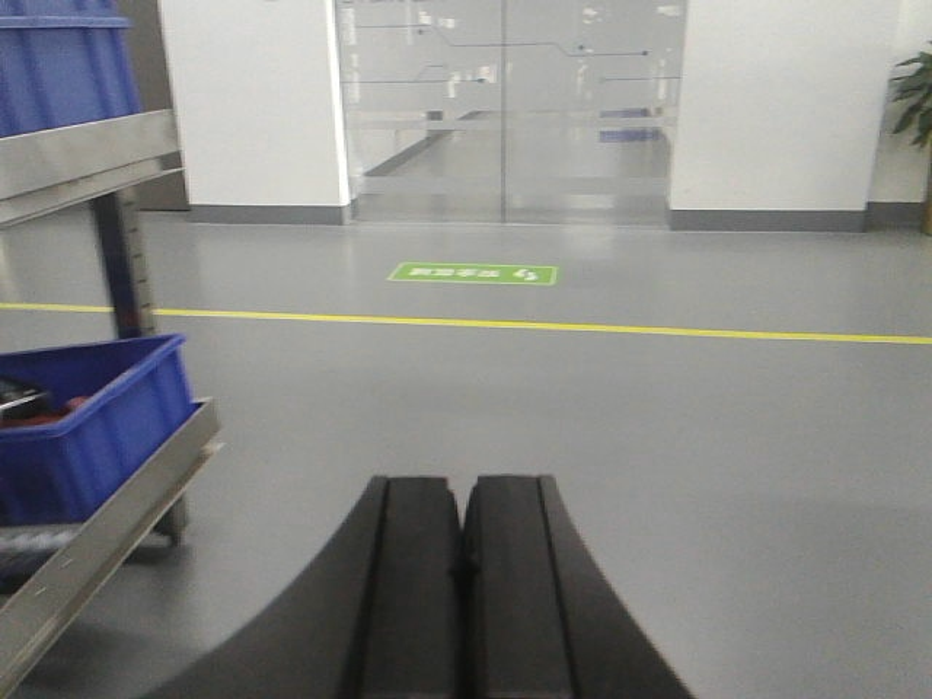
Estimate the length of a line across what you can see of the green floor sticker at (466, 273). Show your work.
Actual size ≈ 72.4 cm
Edge pixels: (392, 272), (557, 276)
Apparent size = √((557 - 392)² + (276 - 272)²) = 165 px
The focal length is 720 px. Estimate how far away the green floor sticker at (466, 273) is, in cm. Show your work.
Distance = focal length × actual size / apparent size = 720 × 72.4 / 165 = 315.9 cm
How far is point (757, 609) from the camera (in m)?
1.312
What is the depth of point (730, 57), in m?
3.434
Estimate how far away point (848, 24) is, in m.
3.306
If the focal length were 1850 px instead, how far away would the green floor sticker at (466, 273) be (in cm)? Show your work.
Distance = focal length × actual size / apparent size = 1850 × 72.4 / 165 = 811.8 cm
